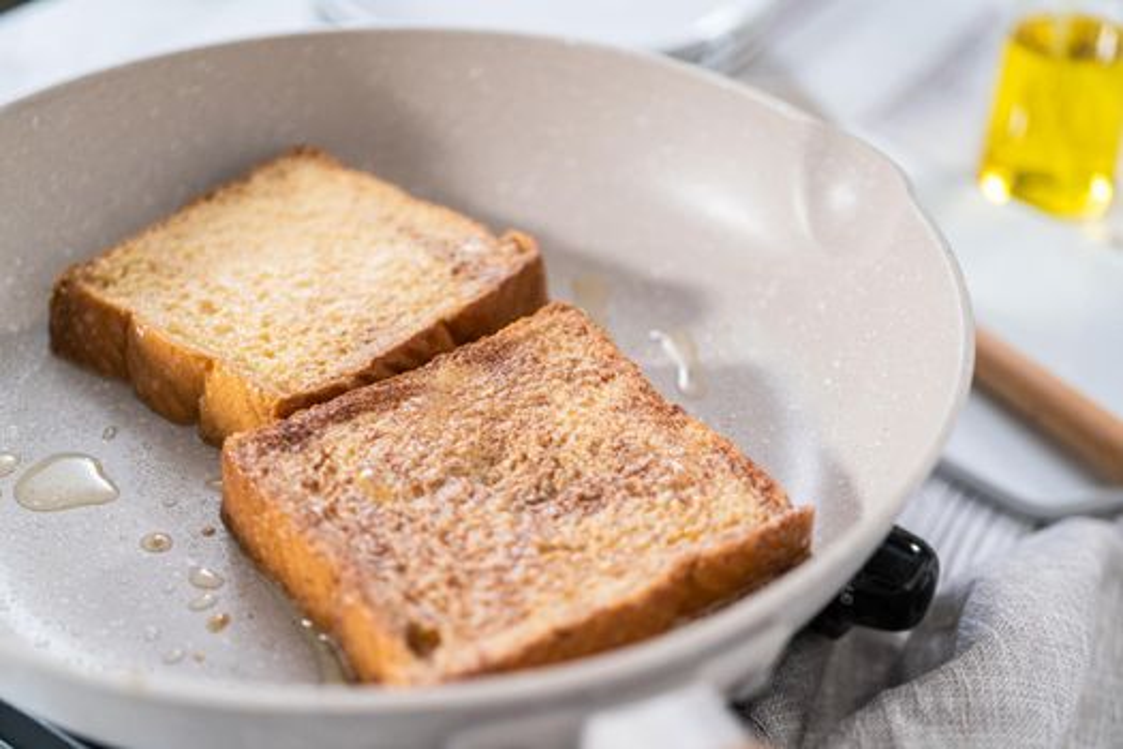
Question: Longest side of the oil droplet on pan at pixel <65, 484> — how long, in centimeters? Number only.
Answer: 2.3

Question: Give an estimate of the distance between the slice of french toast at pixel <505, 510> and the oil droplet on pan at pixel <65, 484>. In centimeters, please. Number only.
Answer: 11.1

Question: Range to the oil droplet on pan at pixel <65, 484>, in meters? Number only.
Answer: 0.530

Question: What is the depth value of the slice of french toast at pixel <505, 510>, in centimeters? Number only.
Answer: 49.3

